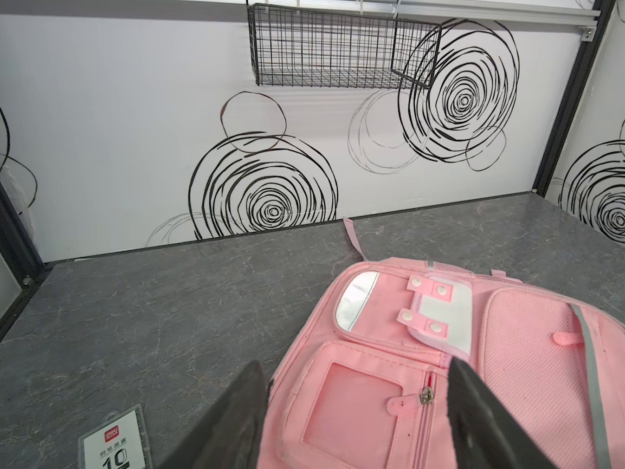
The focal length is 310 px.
Stitching this image onto the left end of a panorama, would the bag at pixel column 576, row 377 sit nearer the stitch line than the far edge?
A. no B. yes
=> B.
After the wrist spins the camera 180 degrees about its viewing axis, where does the white label at pixel column 112, row 448 appear, left or right?
A. right B. left
=> A.
If the white label at pixel column 112, row 448 were knocked straight sideways toward the farther of the photo's left and right edges, which edge would it head for, right or left?
A. left B. right
=> B.
